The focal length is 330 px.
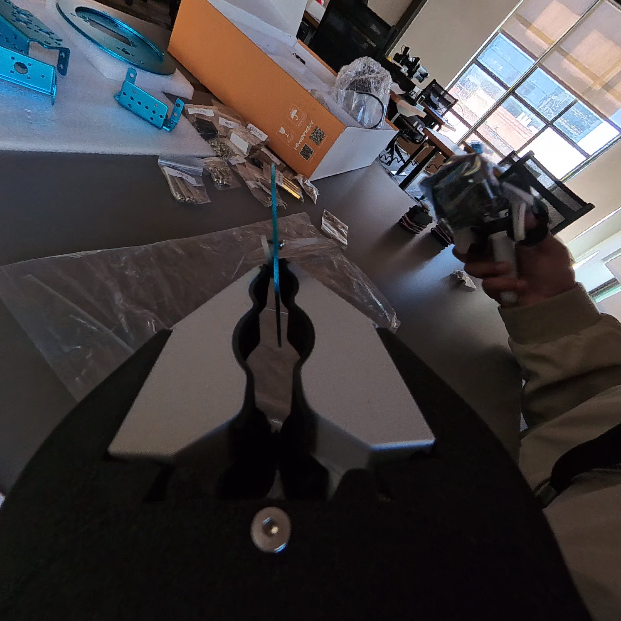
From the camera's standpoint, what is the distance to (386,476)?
6.4 centimetres

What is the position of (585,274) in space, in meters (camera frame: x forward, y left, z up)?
(4.773, -3.555, 0.490)

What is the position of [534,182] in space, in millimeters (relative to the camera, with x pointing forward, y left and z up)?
(1936, -1206, 707)

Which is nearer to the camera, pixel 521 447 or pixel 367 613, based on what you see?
pixel 367 613

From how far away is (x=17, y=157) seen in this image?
0.649 ft

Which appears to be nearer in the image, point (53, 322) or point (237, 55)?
point (53, 322)

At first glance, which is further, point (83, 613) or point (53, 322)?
point (53, 322)

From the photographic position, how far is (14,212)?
0.177m

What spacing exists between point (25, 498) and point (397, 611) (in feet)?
0.197

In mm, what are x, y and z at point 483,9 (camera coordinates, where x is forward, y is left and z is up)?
(4910, -2447, 4351)

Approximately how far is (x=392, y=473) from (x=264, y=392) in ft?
0.524

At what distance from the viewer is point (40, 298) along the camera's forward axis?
159 millimetres

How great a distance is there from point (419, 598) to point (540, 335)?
1.618ft

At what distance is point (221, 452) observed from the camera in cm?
6.8

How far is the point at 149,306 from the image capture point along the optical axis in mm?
197

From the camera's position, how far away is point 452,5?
5003mm

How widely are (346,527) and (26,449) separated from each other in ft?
0.471

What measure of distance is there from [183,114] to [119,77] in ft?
0.225

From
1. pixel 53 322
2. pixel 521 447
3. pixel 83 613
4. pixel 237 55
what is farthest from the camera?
pixel 237 55

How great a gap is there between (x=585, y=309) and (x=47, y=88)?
1.966 feet

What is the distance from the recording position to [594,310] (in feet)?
1.441

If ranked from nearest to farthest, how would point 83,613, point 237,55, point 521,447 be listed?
1. point 83,613
2. point 521,447
3. point 237,55

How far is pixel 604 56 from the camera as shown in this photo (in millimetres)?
4680
